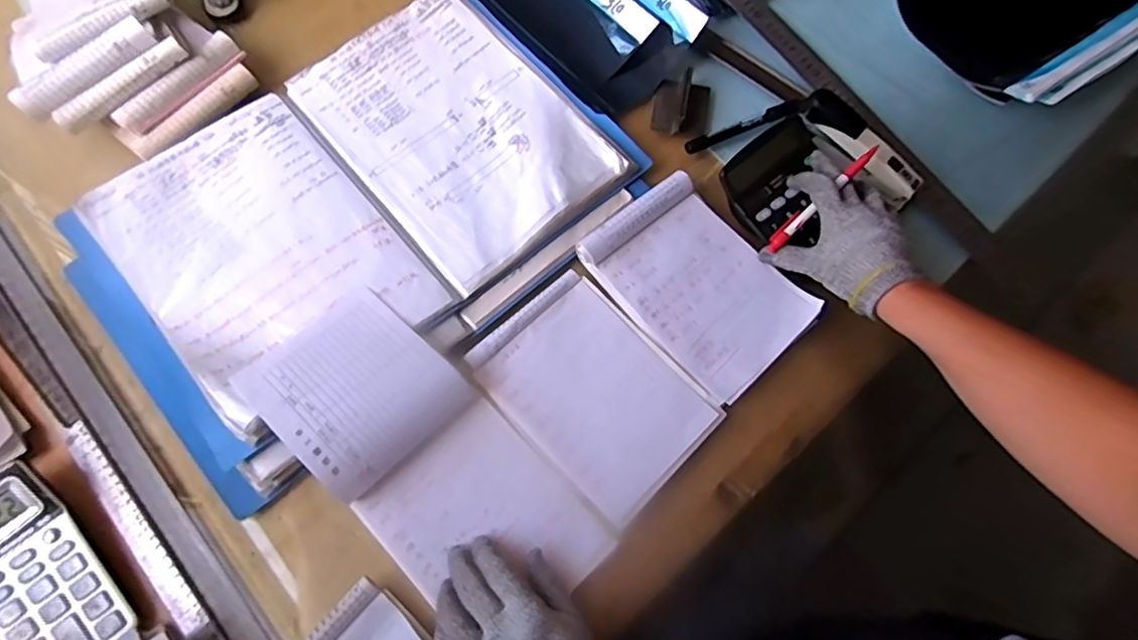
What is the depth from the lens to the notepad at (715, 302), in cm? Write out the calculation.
Opposite edges: (621, 210), (777, 358)
Actual size across the view ≈ 20.7 cm
Apparent size = sqrt((777 - 621)^2 + (358 - 210)^2) = 215 px
Focal length ≈ 600 px
Distance = focal length * actual size / apparent size = 600 * 20.7 / 215 = 57.8 cm
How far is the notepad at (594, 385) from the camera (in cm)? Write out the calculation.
Opposite edges: (516, 312), (671, 476)
Actual size across the view ≈ 20.3 cm
Apparent size = sqrt((671 - 516)^2 + (476 - 312)^2) = 226 px
Distance = focal length * actual size / apparent size = 600 * 20.3 / 226 = 53.9 cm
